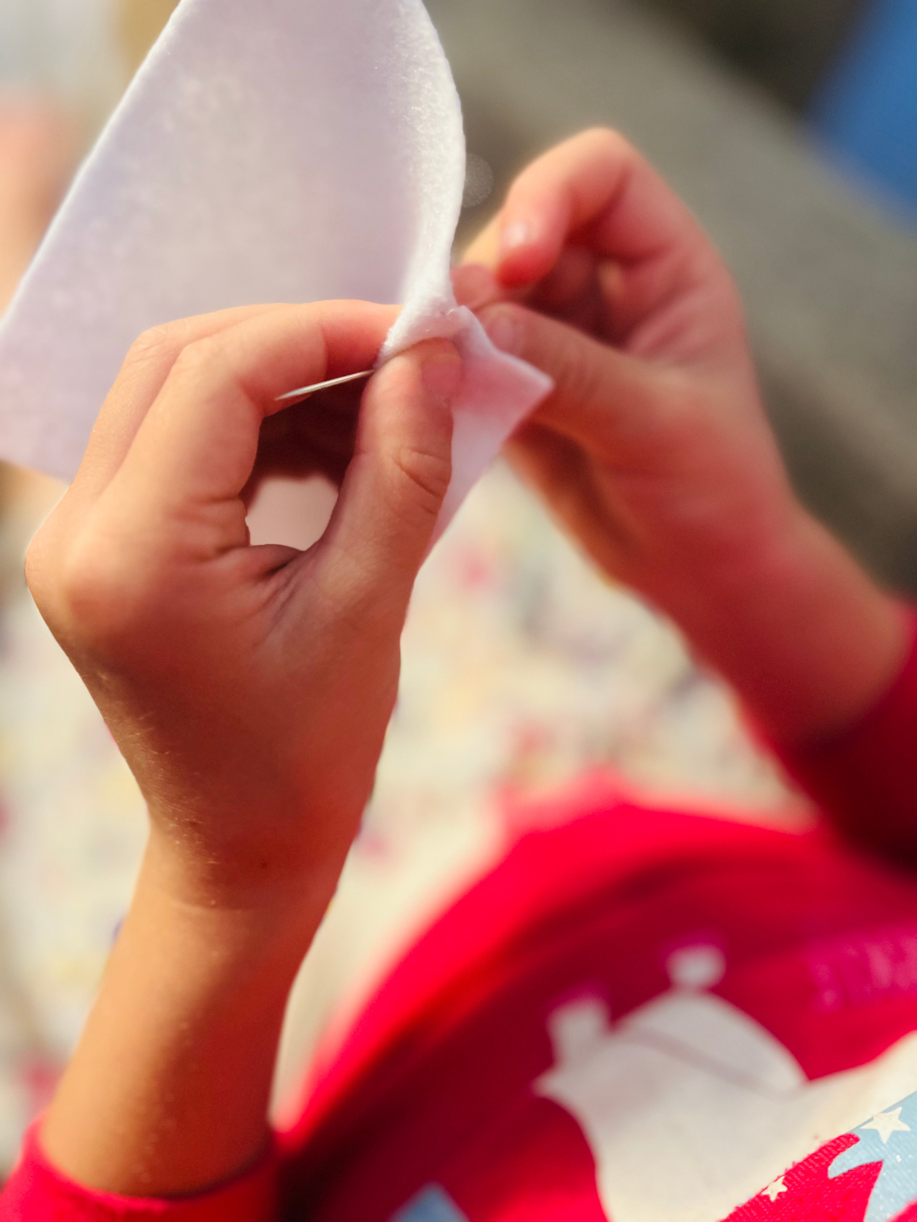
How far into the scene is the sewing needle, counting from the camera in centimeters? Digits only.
25
